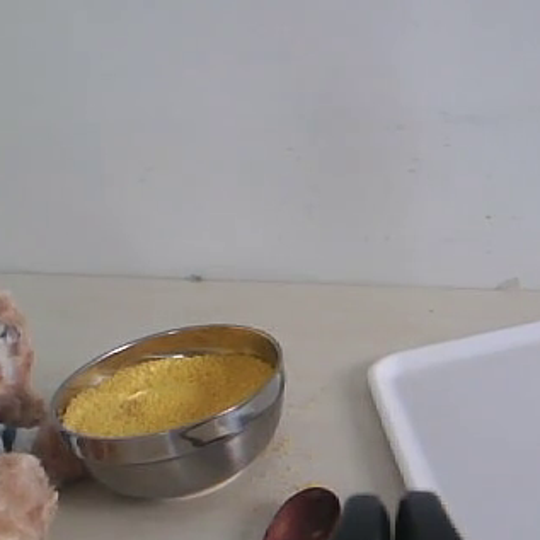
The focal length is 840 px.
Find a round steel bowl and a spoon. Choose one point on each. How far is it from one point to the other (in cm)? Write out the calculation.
Round steel bowl: pixel (183, 462), depth ≈ 46.2 cm
Spoon: pixel (300, 530), depth ≈ 45.8 cm
Offset in the image plane ≈ 7.5 cm
Depth offset = 46.2 - 45.8 = 0.4 cm
Straight-line distance = √(offset in the image plane² + depth offset²) = √(7.5² + 0.4²) = 7.5 cm
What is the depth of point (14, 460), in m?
0.417
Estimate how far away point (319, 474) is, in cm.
51.4
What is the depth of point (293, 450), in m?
0.543
